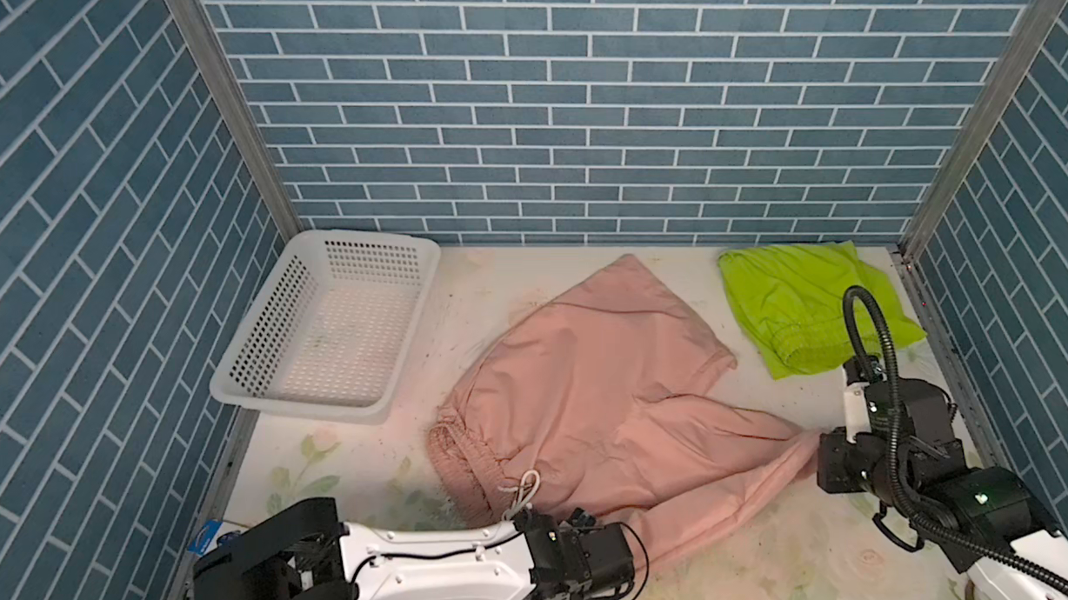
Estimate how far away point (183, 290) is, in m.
0.92
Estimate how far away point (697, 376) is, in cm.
103.7
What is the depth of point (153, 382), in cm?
85.1
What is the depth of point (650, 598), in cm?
83.6
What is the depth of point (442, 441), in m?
0.97
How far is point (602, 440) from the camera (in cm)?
96.7
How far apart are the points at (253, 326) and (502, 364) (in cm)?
39.5
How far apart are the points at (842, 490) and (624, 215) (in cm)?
68.5
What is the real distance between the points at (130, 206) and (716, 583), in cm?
89.9
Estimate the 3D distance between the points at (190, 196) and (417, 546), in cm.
71.2
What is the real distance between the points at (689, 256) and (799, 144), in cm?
28.5
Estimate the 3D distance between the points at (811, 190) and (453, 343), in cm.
70.7
